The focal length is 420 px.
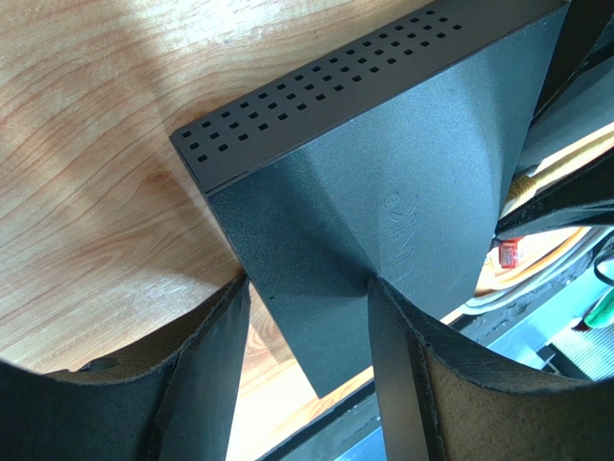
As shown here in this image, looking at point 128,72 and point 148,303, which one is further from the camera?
point 148,303

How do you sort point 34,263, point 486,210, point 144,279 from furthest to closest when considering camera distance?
1. point 486,210
2. point 144,279
3. point 34,263

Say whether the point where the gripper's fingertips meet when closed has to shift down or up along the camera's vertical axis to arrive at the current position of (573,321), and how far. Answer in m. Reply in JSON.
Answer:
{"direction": "down", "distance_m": 0.167}

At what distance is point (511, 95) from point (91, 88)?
0.105 metres

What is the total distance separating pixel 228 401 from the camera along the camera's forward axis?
0.112m

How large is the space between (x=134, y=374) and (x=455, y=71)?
0.304ft

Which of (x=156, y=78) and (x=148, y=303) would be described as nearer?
(x=156, y=78)

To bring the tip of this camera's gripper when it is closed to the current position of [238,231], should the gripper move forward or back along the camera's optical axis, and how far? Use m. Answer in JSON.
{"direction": "back", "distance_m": 0.050}

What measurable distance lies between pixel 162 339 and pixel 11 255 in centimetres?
4.2

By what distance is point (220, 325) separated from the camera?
0.328ft

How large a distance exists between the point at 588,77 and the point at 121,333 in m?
0.168

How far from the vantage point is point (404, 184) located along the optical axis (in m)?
0.119

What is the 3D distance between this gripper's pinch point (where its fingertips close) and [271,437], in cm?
18.9

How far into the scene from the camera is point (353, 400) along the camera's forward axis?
1.148ft

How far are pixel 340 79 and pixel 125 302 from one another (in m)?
0.089

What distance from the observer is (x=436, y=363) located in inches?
2.88

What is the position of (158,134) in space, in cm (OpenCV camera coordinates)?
(-3.4, -2.2, 9.5)

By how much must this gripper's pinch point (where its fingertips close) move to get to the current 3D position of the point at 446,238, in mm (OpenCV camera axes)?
(53, -17, 6)

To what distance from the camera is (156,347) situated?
3.24 inches

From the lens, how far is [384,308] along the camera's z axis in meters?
0.114

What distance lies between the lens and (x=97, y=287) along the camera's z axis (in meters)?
0.115

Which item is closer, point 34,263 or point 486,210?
point 34,263

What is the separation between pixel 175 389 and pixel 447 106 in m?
0.090

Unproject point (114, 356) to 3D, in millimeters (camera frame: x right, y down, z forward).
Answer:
(-36, 23, 77)

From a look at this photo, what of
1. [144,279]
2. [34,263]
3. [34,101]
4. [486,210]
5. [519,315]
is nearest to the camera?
[34,101]

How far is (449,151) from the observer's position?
118 millimetres

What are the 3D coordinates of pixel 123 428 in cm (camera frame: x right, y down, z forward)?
(-2.4, 2.5, 5.3)
